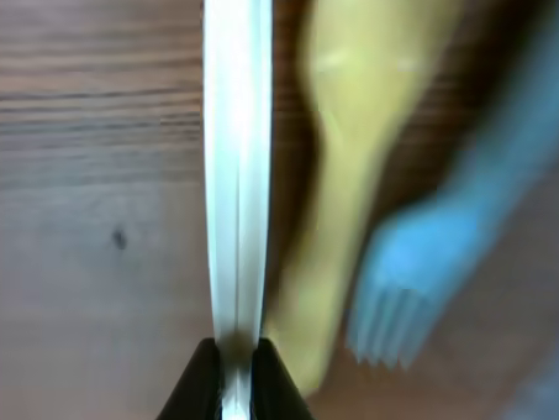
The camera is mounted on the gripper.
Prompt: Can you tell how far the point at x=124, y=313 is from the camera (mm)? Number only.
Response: 123

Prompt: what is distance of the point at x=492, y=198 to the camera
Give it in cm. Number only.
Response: 10.6

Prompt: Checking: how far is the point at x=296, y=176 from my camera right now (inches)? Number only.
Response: 3.8

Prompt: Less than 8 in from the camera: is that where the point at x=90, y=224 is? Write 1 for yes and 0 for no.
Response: 1

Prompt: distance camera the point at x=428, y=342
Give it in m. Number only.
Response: 0.142

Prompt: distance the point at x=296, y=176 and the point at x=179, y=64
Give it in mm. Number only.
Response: 36

